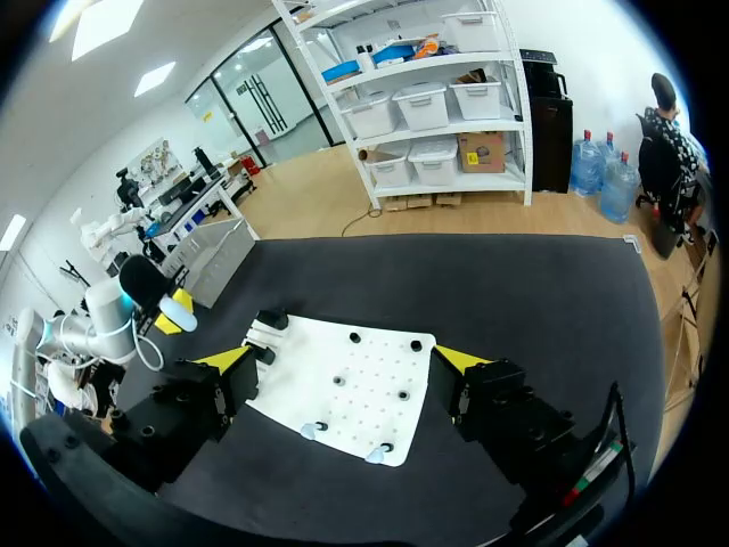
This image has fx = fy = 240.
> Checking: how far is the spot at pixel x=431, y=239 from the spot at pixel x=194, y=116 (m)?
The spot at pixel x=194, y=116 lies at a distance from the spot at pixel x=431, y=239 of about 5.63 m.
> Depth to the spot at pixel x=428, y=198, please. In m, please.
The distance from the camera to the spot at pixel x=428, y=198 is 1.61 m.
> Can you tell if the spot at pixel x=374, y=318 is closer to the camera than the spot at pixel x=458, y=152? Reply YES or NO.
YES.
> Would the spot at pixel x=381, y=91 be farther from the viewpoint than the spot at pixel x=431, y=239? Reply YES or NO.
YES.
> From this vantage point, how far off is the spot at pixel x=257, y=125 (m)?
Relative to the camera, the spot at pixel x=257, y=125 sits at a depth of 3.59 m.
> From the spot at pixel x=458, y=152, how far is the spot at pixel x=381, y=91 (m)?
distance from the spot at pixel x=458, y=152 to the spot at pixel x=381, y=91 is roughly 0.71 m
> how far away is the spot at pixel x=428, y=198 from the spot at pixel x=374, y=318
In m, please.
In the real scene, the spot at pixel x=374, y=318 and the spot at pixel x=428, y=198 are separated by 1.50 m, point to point.
